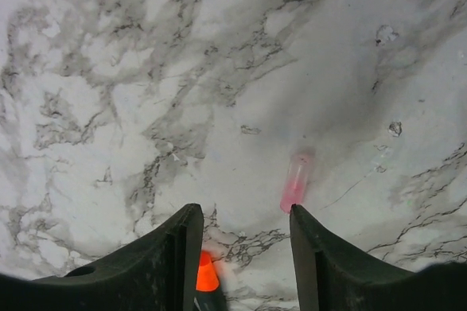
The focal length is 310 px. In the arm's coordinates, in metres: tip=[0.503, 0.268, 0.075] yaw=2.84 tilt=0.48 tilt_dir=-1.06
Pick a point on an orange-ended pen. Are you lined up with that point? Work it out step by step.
Orange-ended pen: at (211, 300)
Spot straight below the gripper: (277, 161)
Gap right in the image ≈ -0.055 m
Gap up in the image ≈ -0.144 m
Image right, in the arm's axes = (cos(yaw), sin(yaw)) = (cos(2.84), sin(2.84)) = (-0.955, 0.297)
Image up, in the arm's axes = (-sin(yaw), cos(yaw)) = (-0.297, -0.955)
Move = gap right · image right + gap up · image up = -0.055 · (-0.955, 0.297) + (-0.144) · (-0.297, -0.955) = (0.095, 0.121) m
New position = tip + move = (0.503, 0.268) + (0.095, 0.121) = (0.598, 0.389) m
Distance to move = √(0.095² + 0.121²) = 0.154 m
Lined up (within 0.02 m)? 0.154 ≥ 0.02, so no
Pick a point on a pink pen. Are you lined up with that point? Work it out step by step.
Pink pen: at (301, 161)
Spot straight below the gripper: (277, 161)
Gap right in the image ≈ 0.014 m
Gap up in the image ≈ 0.002 m
Image right, in the arm's axes = (cos(yaw), sin(yaw)) = (cos(2.84), sin(2.84)) = (-0.955, 0.297)
Image up, in the arm's axes = (-sin(yaw), cos(yaw)) = (-0.297, -0.955)
Move = gap right · image right + gap up · image up = 0.014 · (-0.955, 0.297) + 0.002 · (-0.297, -0.955) = (-0.014, 0.002) m
New position = tip + move = (0.503, 0.268) + (-0.014, 0.002) = (0.489, 0.270) m
Distance to move = √((-0.014)² + 0.002²) = 0.014 m
Lined up (within 0.02 m)? 0.014 < 0.02, so yes
